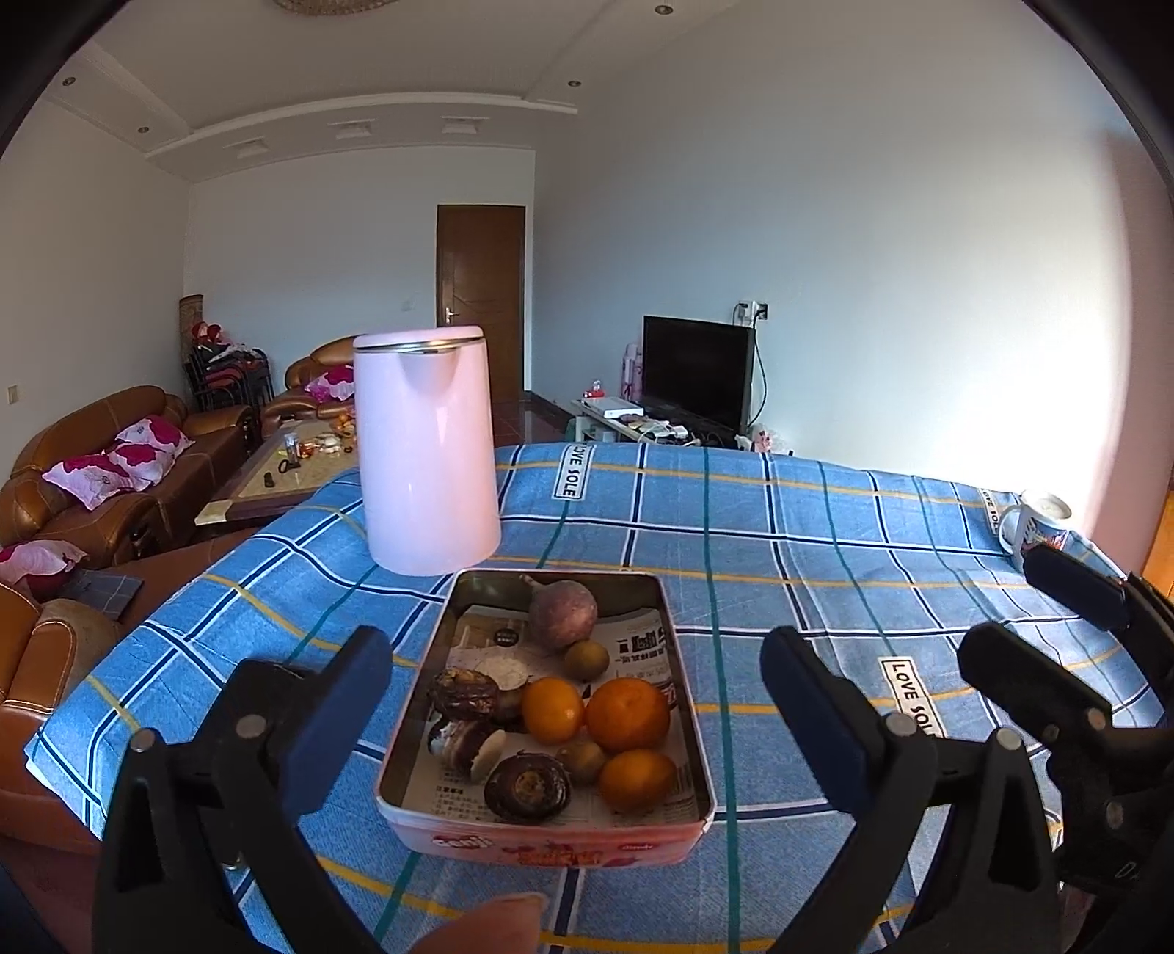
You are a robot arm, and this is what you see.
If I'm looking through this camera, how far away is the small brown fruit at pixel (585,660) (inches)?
approx. 11.0 inches
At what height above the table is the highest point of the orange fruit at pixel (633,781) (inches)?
approx. 1.3 inches
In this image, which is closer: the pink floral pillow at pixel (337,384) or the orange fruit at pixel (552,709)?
the orange fruit
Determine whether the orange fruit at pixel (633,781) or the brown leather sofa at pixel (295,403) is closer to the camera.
the orange fruit
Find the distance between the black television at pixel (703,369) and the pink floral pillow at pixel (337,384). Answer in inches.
approx. 105.1 inches
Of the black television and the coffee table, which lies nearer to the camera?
the coffee table
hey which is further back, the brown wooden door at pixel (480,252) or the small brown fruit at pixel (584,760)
the brown wooden door
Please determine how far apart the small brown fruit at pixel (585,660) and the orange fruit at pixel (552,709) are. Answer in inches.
approx. 2.1 inches
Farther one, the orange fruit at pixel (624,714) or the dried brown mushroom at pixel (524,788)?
the orange fruit
